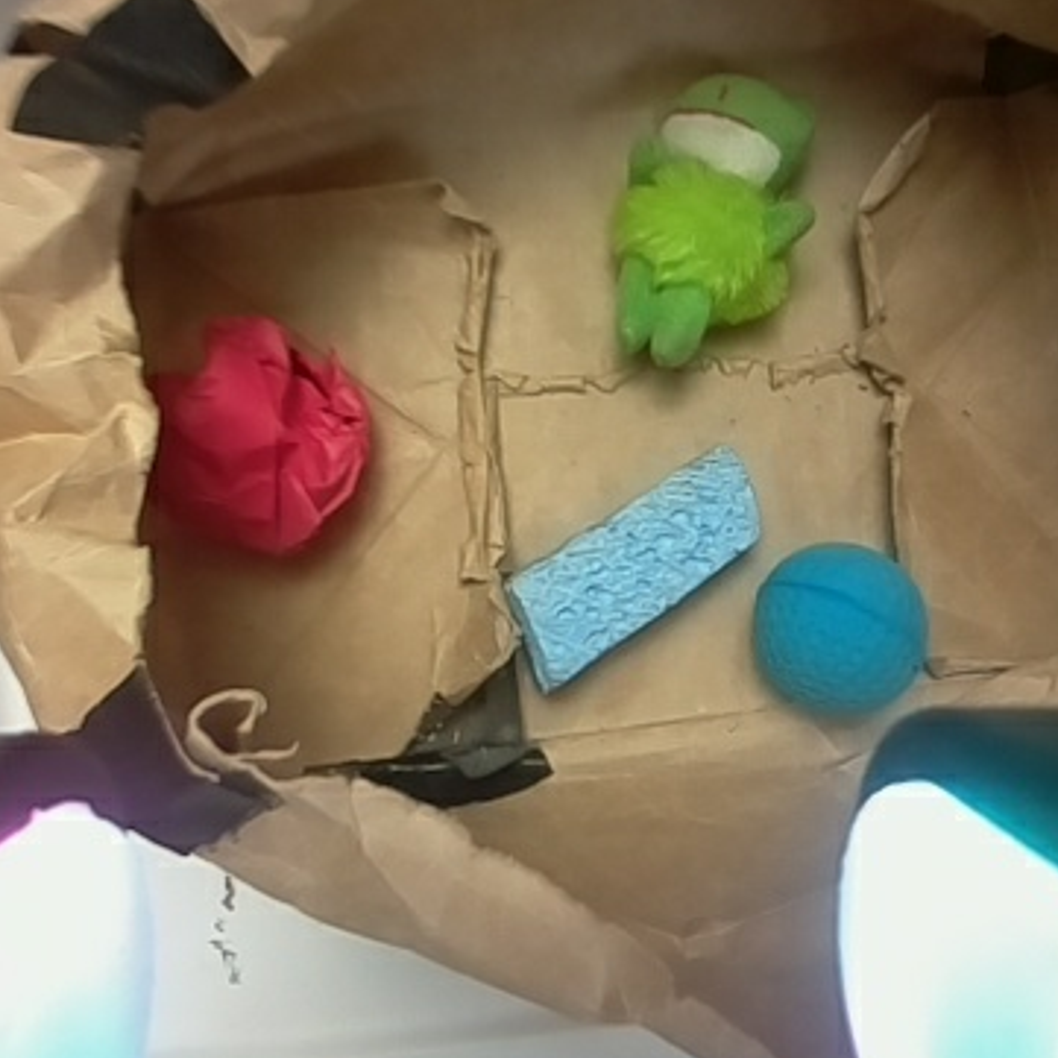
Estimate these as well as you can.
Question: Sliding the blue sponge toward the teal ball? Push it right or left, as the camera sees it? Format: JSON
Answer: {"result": "right"}

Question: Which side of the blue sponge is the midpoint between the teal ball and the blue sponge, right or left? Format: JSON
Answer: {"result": "right"}

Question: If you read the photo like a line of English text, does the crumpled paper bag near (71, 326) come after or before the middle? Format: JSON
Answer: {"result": "before"}

